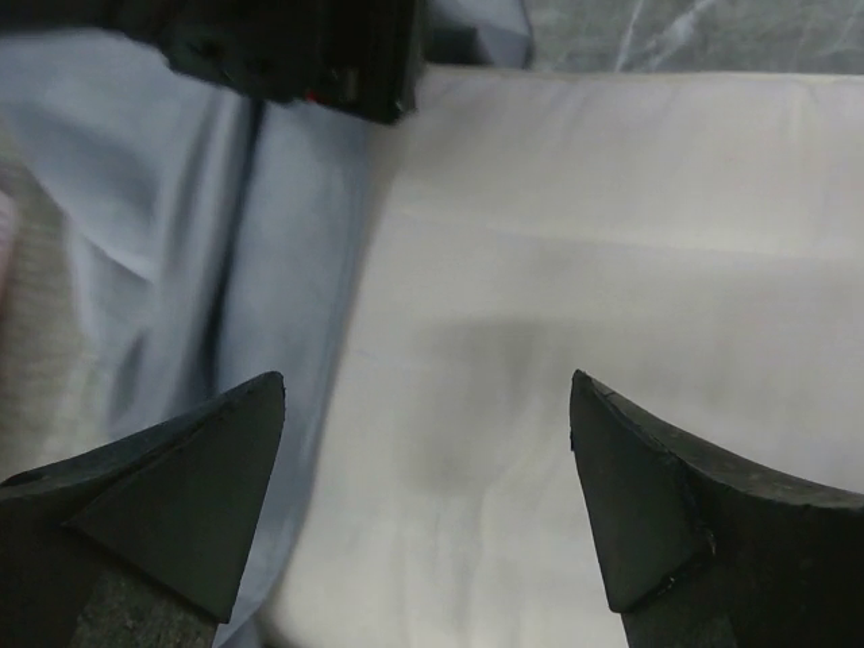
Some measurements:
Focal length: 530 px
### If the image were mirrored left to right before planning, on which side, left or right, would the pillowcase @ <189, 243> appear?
right

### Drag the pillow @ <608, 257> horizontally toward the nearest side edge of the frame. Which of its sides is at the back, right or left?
left

